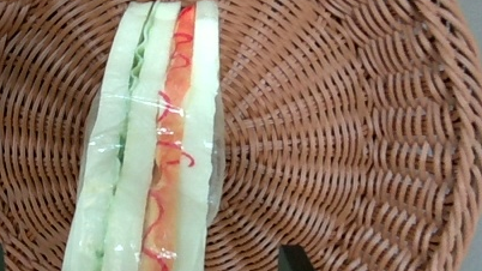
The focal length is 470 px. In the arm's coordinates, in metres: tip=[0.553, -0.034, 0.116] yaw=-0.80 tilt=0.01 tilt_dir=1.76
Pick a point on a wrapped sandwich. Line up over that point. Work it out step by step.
Wrapped sandwich: pixel (149, 181)
Going straight down, the gripper lands at: (144, 252)
Error right in the picture ~ 0.000 m
Error up in the picture ~ 0.021 m
Picture right, in the arm's axes = (cos(yaw), sin(yaw)) = (cos(-0.80), sin(-0.80)) = (0.697, -0.717)
Picture up, in the arm's axes = (-sin(yaw), cos(yaw)) = (0.717, 0.697)
Move = error right * picture right + error up * picture up = 0.000 * (0.697, -0.717) + 0.021 * (0.717, 0.697) = (0.015, 0.015) m
Goal = tip + move = (0.553, -0.034) + (0.015, 0.015) = (0.568, -0.019) m
Length of the move = sqrt(0.015**2 + 0.015**2) = 0.021 m
Lined up to begin with (within 0.02 m)? 0.021 >= 0.02, so no
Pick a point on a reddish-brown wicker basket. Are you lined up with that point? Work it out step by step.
Reddish-brown wicker basket: pixel (368, 84)
Going straight down, the gripper lands at: (144, 252)
Error right in the picture ~ 0.117 m
Error up in the picture ~ 0.046 m
Picture right, in the arm's axes = (cos(yaw), sin(yaw)) = (cos(-0.80), sin(-0.80)) = (0.697, -0.717)
Picture up, in the arm's axes = (-sin(yaw), cos(yaw)) = (0.717, 0.697)
Move = error right * picture right + error up * picture up = 0.117 * (0.697, -0.717) + 0.046 * (0.717, 0.697) = (0.115, -0.052) m
Goal = tip + move = (0.553, -0.034) + (0.115, -0.052) = (0.668, -0.086) m
Length of the move = sqrt(0.115**2 + (-0.052)**2) = 0.126 m
Lined up (within 0.02 m)? 0.126 >= 0.02, so no
